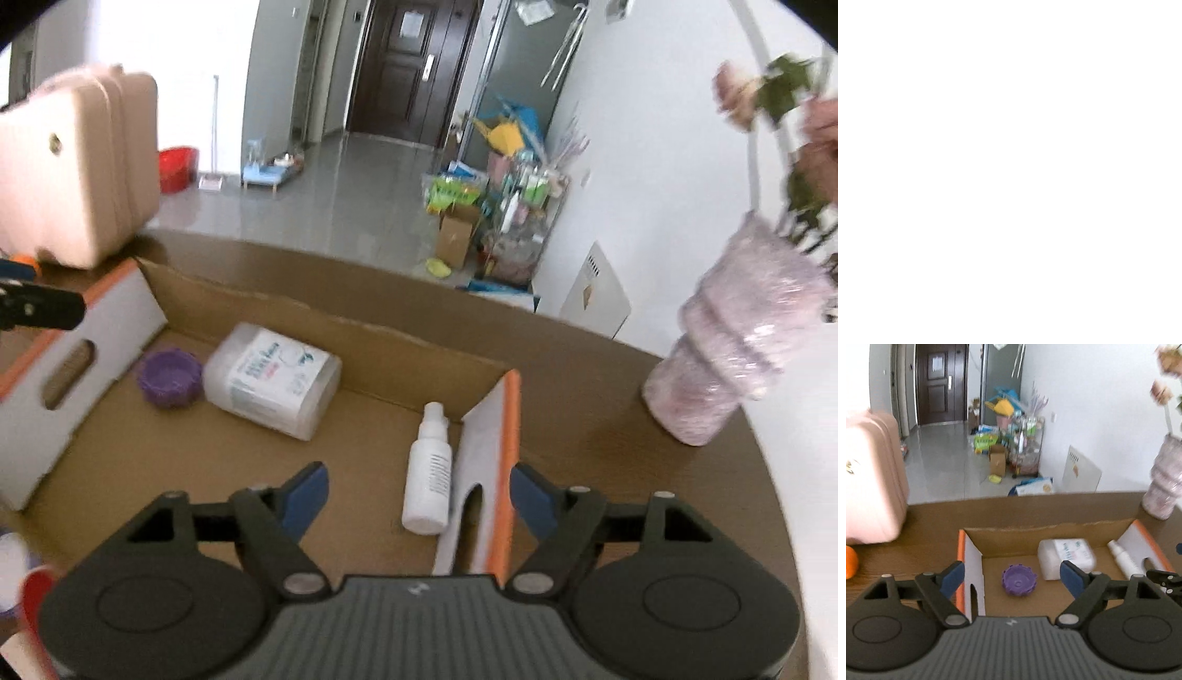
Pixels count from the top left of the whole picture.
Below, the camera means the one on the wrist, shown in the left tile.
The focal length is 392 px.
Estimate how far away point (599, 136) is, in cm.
129.8
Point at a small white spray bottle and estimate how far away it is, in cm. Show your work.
Position in the image: (428, 474)
Edge pixels: (408, 466), (452, 470)
Size in the image = √((452 - 408)² + (470 - 466)²) = 44 px
Actual size ≈ 2.8 cm
Distance from the camera = focal length × actual size / size in the image = 392 × 2.8 / 44 = 24.9 cm
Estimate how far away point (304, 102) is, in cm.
281.1
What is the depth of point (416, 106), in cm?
357.5
